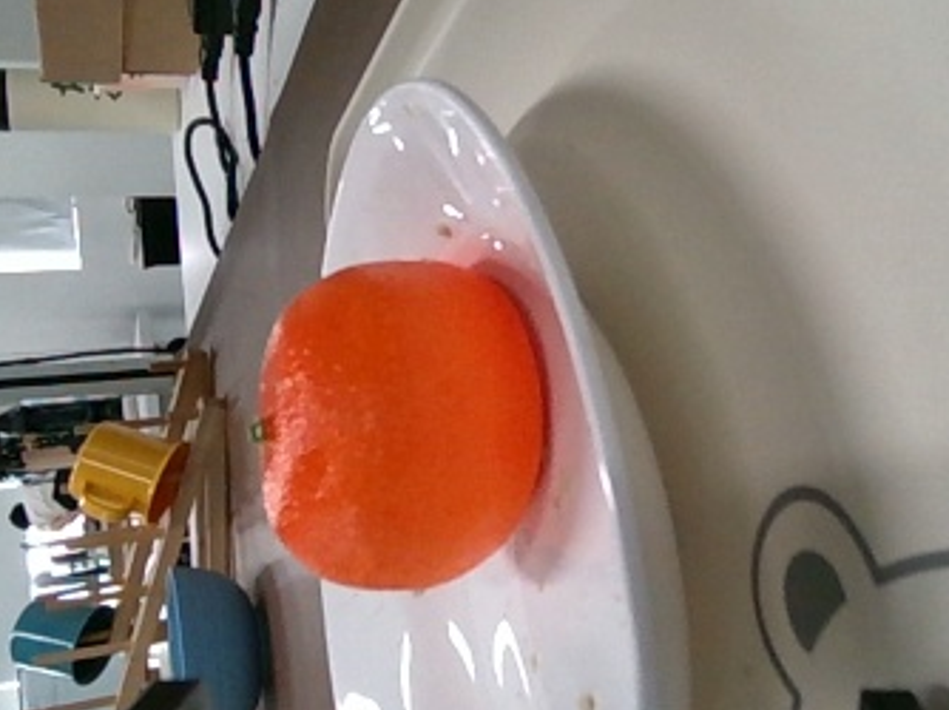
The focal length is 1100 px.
Question: which way does the orange at (404,413) move in the image to get to the white plate at (507,697), up or down?
Answer: down

Question: Is the orange at (404,413) slimmer than 14 cm? Answer yes or no.
Answer: yes

